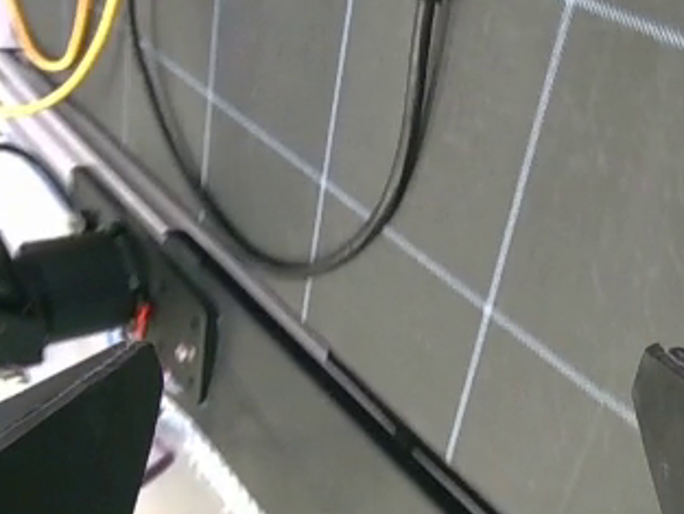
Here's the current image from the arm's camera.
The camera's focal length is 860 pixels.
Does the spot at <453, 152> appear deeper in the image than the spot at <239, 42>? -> No.
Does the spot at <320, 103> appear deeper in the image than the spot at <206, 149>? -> No.
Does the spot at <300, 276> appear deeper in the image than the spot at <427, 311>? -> Yes.
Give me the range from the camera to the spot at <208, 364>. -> 18.9 inches.
